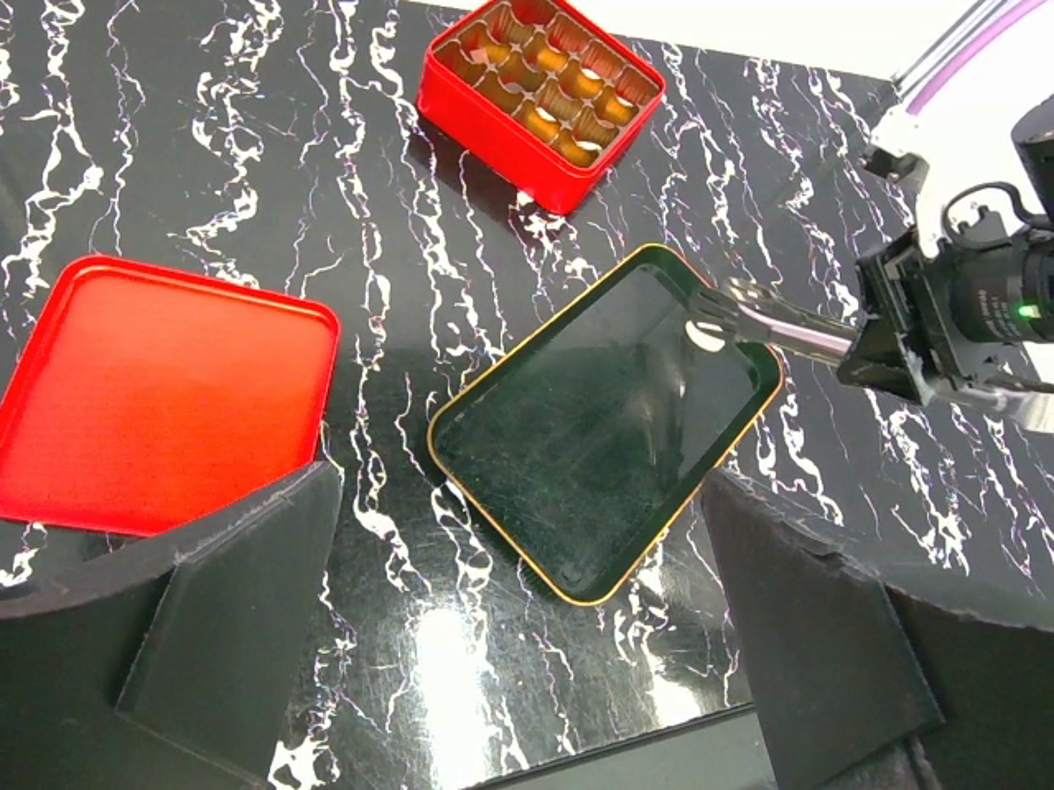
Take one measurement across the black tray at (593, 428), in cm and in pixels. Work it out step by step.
Physical size ~ 18.4 cm
Opposite edges: (531, 338), (690, 499)
Apparent size = sqrt((690 - 531)**2 + (499 - 338)**2) = 226 px
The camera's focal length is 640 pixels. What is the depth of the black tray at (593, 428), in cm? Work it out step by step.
Distance from the camera = focal length * physical size / apparent size = 640 * 18.4 / 226 = 52.1 cm
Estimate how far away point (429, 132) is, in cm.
59.3
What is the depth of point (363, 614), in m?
0.421
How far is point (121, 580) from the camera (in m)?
0.076
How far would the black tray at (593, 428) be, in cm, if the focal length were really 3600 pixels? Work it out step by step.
Distance from the camera = focal length * physical size / apparent size = 3600 * 18.4 / 226 = 293.1 cm
